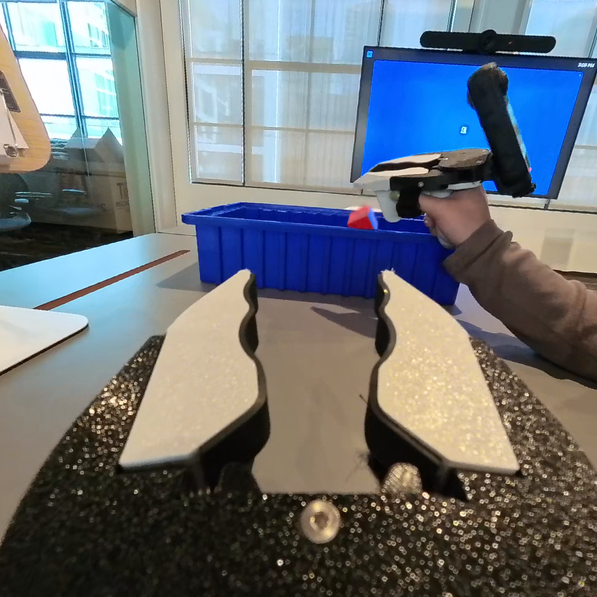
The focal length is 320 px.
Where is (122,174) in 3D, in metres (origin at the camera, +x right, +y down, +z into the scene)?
(-2.049, -1.456, 3.928)

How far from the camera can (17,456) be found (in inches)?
7.72

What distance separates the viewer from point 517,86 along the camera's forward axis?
2320 millimetres

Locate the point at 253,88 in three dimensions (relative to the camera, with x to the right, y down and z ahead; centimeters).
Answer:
(-51.3, -251.3, 388.9)

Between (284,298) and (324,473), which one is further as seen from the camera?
(284,298)

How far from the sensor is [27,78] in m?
4.022

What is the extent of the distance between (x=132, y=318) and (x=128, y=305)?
1.78 inches

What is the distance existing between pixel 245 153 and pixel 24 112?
4119 millimetres

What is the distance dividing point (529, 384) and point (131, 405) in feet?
1.085

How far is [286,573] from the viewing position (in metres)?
0.045

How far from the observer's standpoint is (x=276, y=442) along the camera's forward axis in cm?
21.0

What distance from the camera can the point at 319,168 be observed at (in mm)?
4034

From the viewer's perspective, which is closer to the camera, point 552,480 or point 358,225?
point 552,480

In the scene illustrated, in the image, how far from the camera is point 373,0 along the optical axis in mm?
3386

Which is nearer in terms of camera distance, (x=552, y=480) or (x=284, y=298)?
(x=552, y=480)

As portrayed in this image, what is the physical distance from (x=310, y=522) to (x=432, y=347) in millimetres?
54

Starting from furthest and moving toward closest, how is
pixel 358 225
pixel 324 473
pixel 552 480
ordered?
pixel 358 225 > pixel 324 473 > pixel 552 480

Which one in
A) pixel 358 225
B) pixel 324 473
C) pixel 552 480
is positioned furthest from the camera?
pixel 358 225

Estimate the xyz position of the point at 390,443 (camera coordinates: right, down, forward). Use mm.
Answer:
(21, 32, 71)

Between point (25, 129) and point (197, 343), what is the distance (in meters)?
0.433

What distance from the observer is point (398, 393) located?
74 mm

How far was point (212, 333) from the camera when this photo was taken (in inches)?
3.72

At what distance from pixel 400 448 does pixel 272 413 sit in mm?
179
